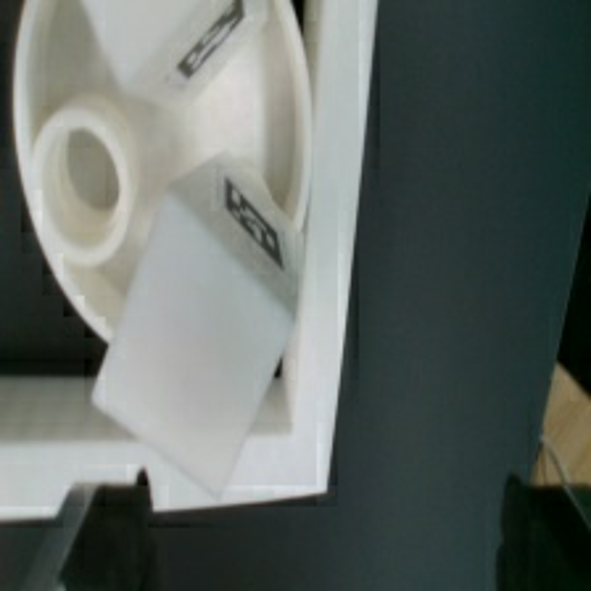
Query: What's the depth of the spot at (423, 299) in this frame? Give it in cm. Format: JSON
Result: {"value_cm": 22.4}
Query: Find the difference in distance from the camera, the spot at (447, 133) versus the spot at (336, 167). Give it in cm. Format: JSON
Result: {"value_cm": 4.2}
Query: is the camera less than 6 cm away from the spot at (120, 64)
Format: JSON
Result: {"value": false}
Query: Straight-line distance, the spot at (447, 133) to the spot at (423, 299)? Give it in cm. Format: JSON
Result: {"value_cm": 5.0}
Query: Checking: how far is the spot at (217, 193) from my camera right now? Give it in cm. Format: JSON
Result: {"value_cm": 11.4}
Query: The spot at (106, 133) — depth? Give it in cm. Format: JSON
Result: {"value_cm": 14.6}
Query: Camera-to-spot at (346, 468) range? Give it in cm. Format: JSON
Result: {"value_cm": 23.7}
